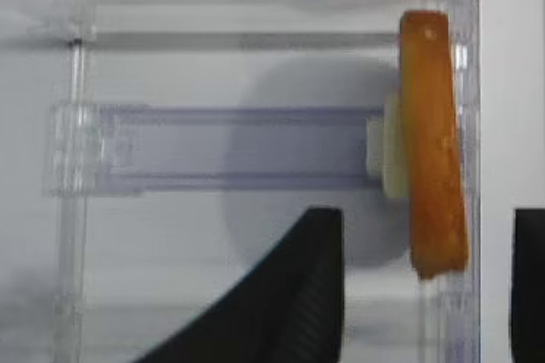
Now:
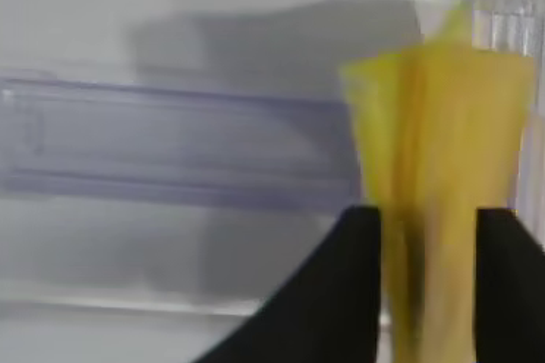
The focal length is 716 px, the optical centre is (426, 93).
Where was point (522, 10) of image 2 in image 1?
out of view
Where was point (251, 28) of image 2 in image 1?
out of view
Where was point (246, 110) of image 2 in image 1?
out of view
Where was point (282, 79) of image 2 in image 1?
out of view
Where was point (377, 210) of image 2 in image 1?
on the gripper
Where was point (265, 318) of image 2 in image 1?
on the gripper
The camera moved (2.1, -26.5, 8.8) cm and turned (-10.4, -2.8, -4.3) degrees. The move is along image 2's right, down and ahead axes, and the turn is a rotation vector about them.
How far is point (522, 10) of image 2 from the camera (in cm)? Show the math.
Same point in image 1: out of view, so can't triangulate
Depth: about 20.6 cm
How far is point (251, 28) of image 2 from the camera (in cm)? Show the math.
Same point in image 1: out of view, so can't triangulate
Depth: about 21.0 cm
